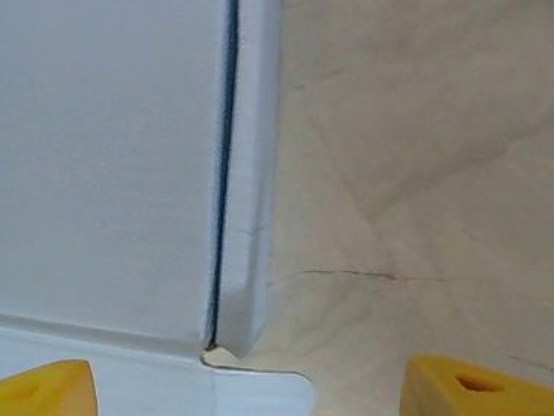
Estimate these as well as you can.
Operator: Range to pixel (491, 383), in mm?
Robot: 82 mm.
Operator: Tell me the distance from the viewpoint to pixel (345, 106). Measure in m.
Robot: 0.164 m.
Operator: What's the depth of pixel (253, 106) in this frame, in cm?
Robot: 14.5 cm.
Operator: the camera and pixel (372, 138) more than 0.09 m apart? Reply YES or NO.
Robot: YES.
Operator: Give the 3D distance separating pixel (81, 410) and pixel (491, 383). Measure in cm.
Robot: 5.8 cm.
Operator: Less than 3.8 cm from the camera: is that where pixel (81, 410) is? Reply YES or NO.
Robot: NO.
